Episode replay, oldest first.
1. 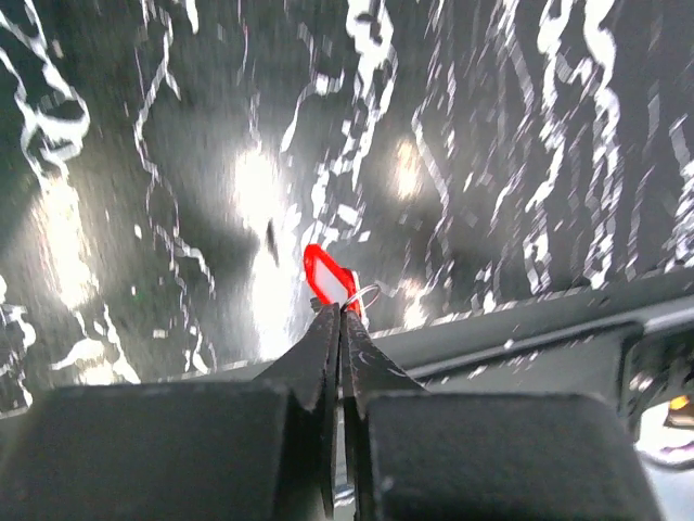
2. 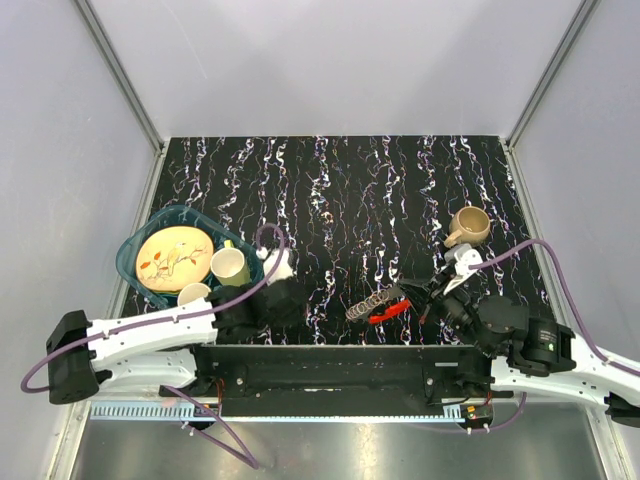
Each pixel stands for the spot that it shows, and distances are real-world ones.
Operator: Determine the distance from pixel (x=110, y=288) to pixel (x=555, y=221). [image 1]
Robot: 29 cm
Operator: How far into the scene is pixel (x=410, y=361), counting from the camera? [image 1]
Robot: 29 cm
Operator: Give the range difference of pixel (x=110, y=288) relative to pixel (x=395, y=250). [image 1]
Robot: -5 cm
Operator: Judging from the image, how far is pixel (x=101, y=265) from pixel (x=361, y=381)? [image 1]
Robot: 17 cm
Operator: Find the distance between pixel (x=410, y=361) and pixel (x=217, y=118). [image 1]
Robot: 19 cm
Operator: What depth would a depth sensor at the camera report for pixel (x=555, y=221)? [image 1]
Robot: 30 cm
